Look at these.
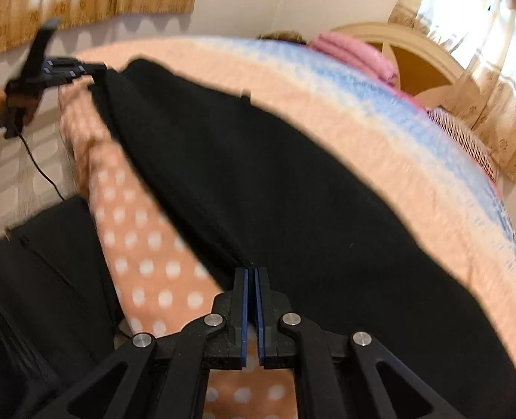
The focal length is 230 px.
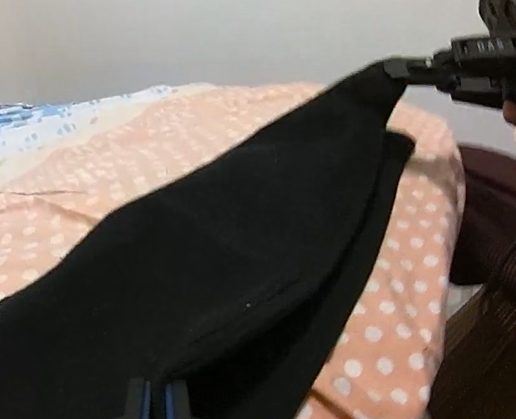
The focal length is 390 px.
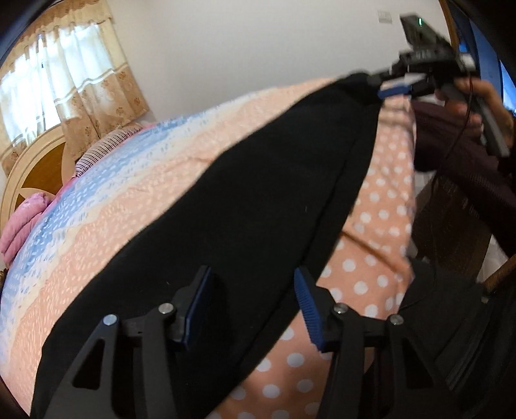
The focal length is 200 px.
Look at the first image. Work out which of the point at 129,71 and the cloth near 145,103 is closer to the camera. cloth near 145,103
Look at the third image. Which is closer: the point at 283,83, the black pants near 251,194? black pants near 251,194
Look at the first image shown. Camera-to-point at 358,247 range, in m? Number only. 0.145
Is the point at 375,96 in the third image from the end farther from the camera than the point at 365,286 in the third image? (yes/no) yes
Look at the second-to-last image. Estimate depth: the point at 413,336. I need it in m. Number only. 0.188
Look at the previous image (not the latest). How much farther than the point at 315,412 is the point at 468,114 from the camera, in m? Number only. 0.963
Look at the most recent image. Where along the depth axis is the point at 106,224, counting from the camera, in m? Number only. 0.274
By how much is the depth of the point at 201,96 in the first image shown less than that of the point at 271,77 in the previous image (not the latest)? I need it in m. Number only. 1.088
